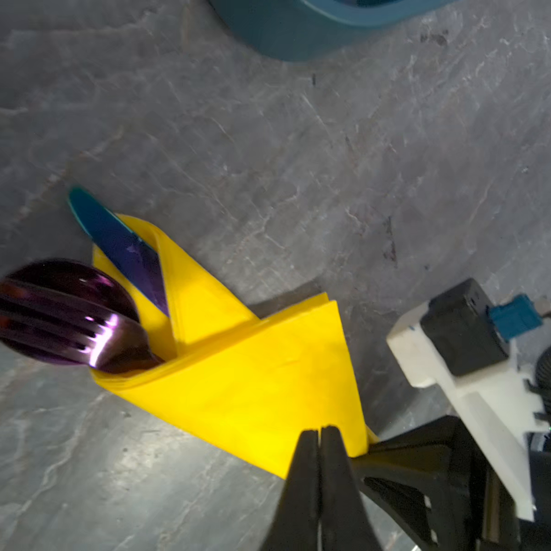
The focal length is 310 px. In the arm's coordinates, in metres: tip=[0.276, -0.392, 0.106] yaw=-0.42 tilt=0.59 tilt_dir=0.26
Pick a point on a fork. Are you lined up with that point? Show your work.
Fork: pixel (36, 316)
Spot straight below the gripper: (242, 363)
Error right in the image ≈ -0.076 m
Error up in the image ≈ 0.034 m
Image right, in the arm's axes = (cos(yaw), sin(yaw)) = (cos(-0.42), sin(-0.42)) = (0.913, -0.408)
Image up, in the arm's axes = (-sin(yaw), cos(yaw)) = (0.408, 0.913)
Move = error right × image right + error up × image up = -0.076 × (0.913, -0.408) + 0.034 × (0.408, 0.913) = (-0.056, 0.062) m
Target = tip + move = (0.276, -0.392) + (-0.056, 0.062) = (0.220, -0.330) m
Length of the move = √((-0.056)² + 0.062²) = 0.084 m
Lined up (within 0.02 m)? 0.084 ≥ 0.02, so no
